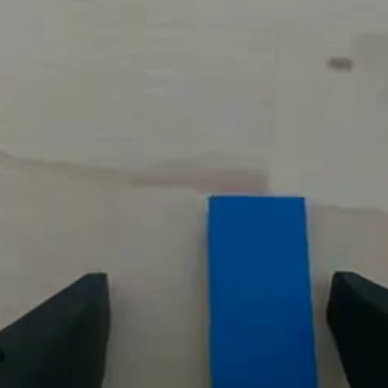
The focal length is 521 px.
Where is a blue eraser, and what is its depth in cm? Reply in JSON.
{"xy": [263, 318], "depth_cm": 10.1}
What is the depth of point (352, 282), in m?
0.099
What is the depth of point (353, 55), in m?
0.126
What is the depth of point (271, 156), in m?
0.119
